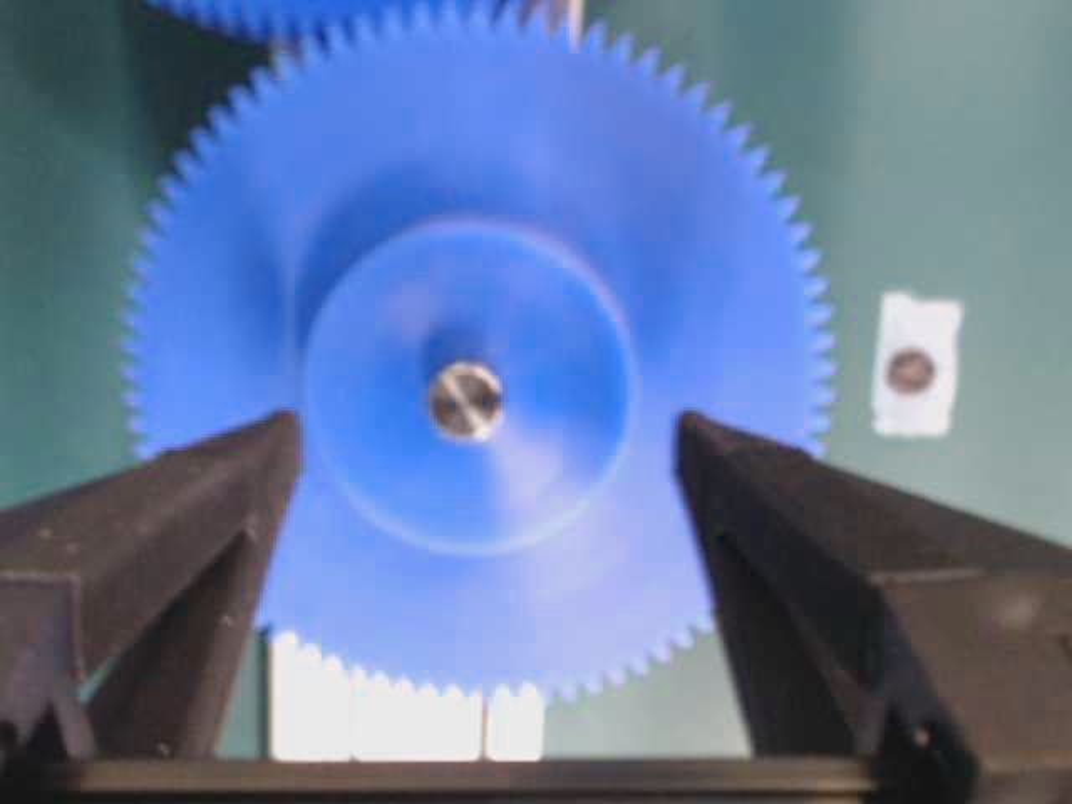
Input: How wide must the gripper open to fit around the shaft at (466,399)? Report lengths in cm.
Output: 1.1 cm
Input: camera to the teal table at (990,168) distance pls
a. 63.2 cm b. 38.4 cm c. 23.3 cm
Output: c
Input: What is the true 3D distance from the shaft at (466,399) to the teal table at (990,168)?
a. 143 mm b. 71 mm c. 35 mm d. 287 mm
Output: a
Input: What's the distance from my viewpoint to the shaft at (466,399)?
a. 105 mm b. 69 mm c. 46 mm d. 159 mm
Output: d
